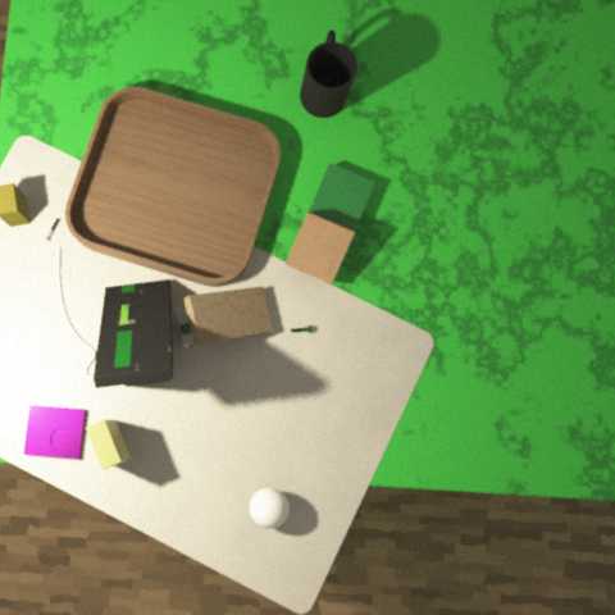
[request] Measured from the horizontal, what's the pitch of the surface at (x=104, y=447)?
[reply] 0 deg
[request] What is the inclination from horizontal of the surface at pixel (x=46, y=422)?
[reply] 0 deg
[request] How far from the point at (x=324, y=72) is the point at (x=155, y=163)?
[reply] 292 mm
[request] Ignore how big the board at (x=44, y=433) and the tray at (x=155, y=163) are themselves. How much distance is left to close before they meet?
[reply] 221 mm
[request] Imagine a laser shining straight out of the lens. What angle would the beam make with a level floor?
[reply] 80 deg
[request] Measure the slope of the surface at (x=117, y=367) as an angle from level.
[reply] 51 deg
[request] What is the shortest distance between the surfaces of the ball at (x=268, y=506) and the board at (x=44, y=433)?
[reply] 246 mm
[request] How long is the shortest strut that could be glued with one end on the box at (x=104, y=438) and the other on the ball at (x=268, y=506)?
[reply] 178 mm
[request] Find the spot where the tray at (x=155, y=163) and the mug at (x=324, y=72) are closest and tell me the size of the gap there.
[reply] 72 mm
